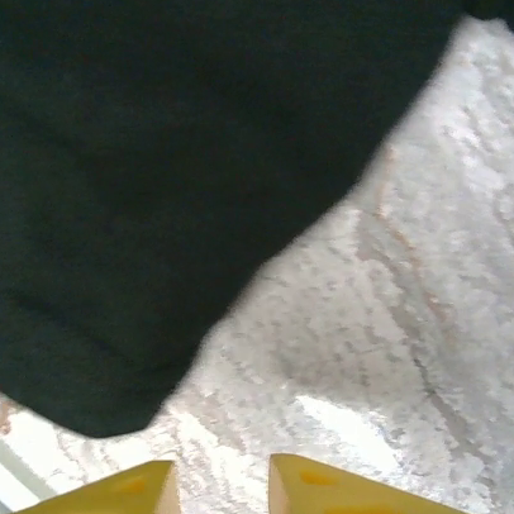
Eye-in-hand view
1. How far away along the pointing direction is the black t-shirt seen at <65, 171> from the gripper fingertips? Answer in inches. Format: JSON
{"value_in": 1.7}
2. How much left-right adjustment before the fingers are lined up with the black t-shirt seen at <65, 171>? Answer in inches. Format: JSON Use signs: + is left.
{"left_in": 1.4}
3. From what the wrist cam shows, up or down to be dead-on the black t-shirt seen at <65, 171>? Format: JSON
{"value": "up"}
